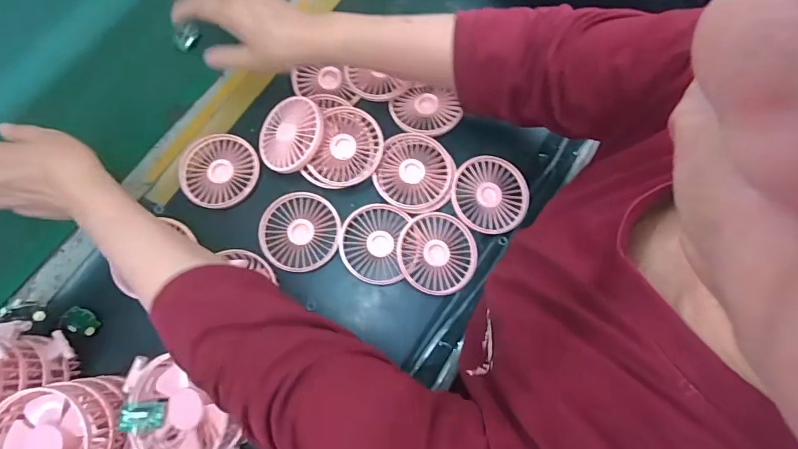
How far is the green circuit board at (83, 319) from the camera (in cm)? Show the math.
Endpoints: (60, 316), (101, 327)
True size ≈ 4.4 cm
Size in pixels = sqrt((101 - 60)^2 + (327 - 316)^2) = 42 px
Focal length ≈ 410 px
Depth = focal length * true size / size in pixels = 410 * 4.4 / 42 = 43.0 cm
